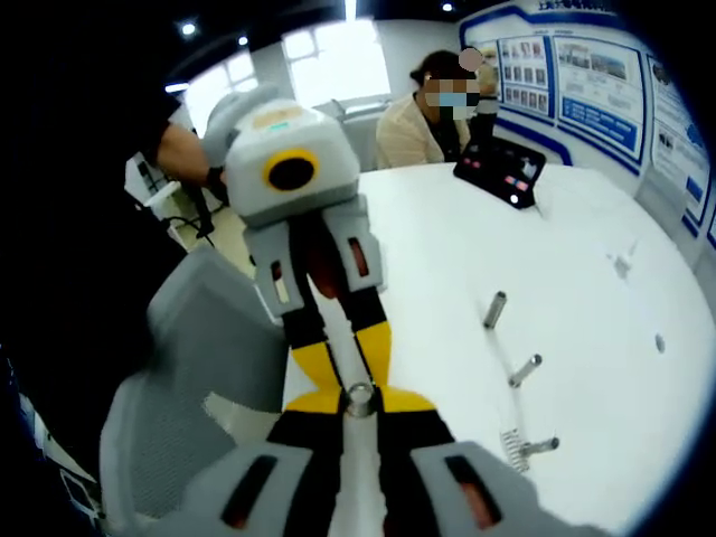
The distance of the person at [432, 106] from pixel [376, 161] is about 36.4 cm.
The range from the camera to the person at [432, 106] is 57.6 cm.
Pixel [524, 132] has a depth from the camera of 205.6 cm.
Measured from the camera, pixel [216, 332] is 23.9 cm away.
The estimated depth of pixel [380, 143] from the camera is 75.4 cm.
